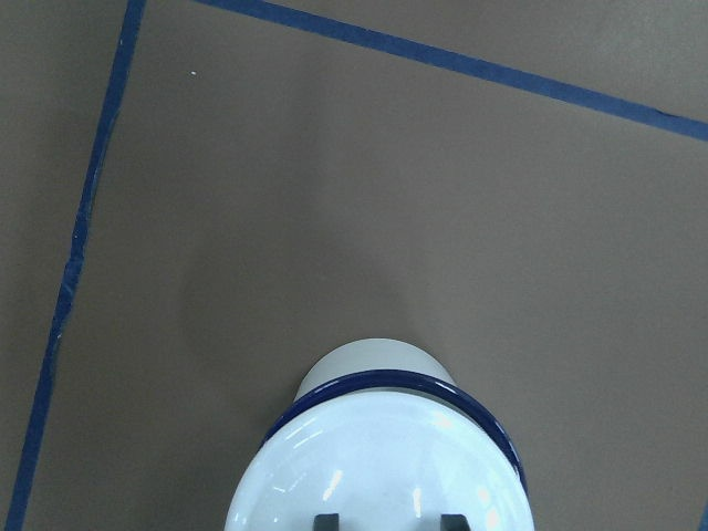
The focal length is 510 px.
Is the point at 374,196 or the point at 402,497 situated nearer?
the point at 402,497

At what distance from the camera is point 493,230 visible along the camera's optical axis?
11.40 inches

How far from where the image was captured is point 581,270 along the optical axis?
0.291 m

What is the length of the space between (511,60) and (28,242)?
290 mm

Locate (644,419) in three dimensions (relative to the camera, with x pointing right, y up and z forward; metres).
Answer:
(0.167, -0.087, 0.296)

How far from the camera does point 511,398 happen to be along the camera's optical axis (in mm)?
295

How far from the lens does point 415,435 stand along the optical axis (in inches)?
6.53

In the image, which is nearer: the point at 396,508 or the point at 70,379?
the point at 396,508

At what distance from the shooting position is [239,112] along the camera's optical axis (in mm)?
286

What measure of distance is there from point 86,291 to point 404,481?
0.719 ft

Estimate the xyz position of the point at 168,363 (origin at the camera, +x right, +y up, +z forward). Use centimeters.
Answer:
(-10.6, -5.4, 29.4)

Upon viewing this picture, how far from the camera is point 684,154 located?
0.286 metres

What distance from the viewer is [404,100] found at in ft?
0.936

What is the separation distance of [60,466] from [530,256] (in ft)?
0.973

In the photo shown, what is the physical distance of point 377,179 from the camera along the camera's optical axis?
28.8 cm

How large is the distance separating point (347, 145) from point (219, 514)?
225 mm

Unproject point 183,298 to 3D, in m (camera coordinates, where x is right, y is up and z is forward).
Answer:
(-0.097, -0.017, 0.292)

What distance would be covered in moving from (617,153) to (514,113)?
62 mm

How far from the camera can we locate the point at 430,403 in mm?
172

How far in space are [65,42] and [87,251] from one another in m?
0.117

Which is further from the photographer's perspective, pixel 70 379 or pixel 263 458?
pixel 70 379
